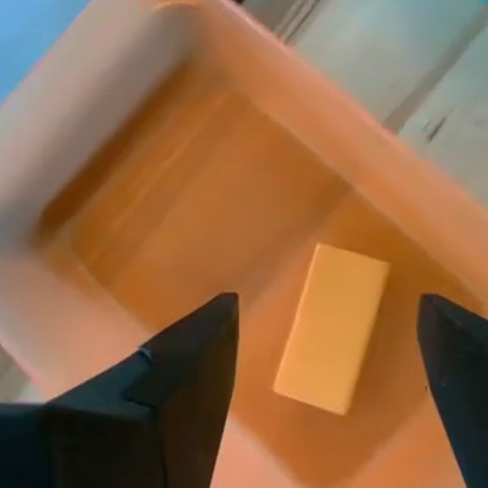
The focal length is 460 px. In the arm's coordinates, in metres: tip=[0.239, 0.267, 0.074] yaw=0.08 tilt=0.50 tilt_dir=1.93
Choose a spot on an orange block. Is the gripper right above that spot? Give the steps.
Orange block: at (331, 327)
Going straight down, the gripper lands at: (349, 310)
Gap right in the image: about -0.007 m
Gap up in the image: about -0.006 m
Image right, in the arm's axes = (cos(yaw), sin(yaw)) = (cos(0.08), sin(0.08)) = (0.997, 0.080)
Image up, in the arm's axes = (-sin(yaw), cos(yaw)) = (-0.080, 0.997)
Move = gap right * image right + gap up * image up = -0.007 * (0.997, 0.080) + (-0.006) * (-0.080, 0.997) = (-0.006, -0.007) m
Target = tip + move = (0.239, 0.267) + (-0.006, -0.007) = (0.233, 0.260) m
Length of the move = sqrt((-0.006)^2 + (-0.007)^2) = 0.009 m
Lined up (within 0.02 m)? 0.009 < 0.02, so yes
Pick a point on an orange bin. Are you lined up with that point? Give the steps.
Orange bin: at (51, 163)
Going straight down, the gripper lands at: (349, 310)
Gap right in the image: about -0.119 m
Gap up in the image: about 0.060 m
Image right, in the arm's axes = (cos(yaw), sin(yaw)) = (cos(0.08), sin(0.08)) = (0.997, 0.080)
Image up, in the arm's axes = (-sin(yaw), cos(yaw)) = (-0.080, 0.997)
Move = gap right * image right + gap up * image up = -0.119 * (0.997, 0.080) + 0.060 * (-0.080, 0.997) = (-0.123, 0.050) m
Target = tip + move = (0.239, 0.267) + (-0.123, 0.050) = (0.116, 0.317) m
Length of the move = sqrt((-0.123)^2 + 0.050^2) = 0.133 m
Lined up (within 0.02 m)? 0.133 >= 0.02, so no
